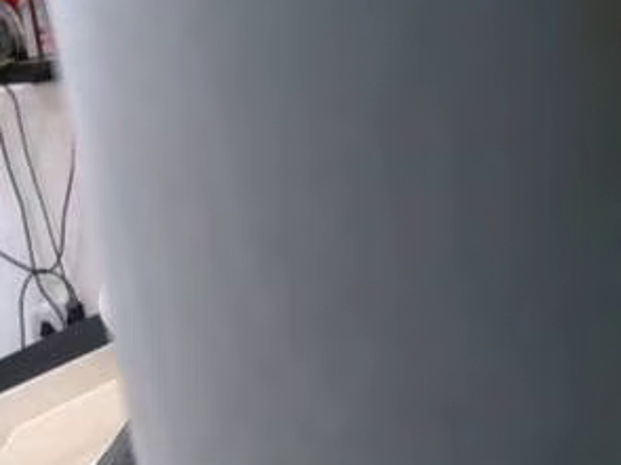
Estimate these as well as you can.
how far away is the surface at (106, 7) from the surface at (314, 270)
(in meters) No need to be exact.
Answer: The distance is about 0.02 m.
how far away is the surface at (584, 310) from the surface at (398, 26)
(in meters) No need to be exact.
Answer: The distance is about 0.02 m.
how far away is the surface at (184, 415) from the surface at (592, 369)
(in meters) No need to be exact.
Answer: The distance is about 0.03 m.
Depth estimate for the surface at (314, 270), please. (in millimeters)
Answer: Its depth is about 49 mm.
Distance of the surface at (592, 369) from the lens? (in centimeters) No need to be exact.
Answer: About 5 cm from the camera.
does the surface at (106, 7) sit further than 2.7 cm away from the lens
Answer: Yes.
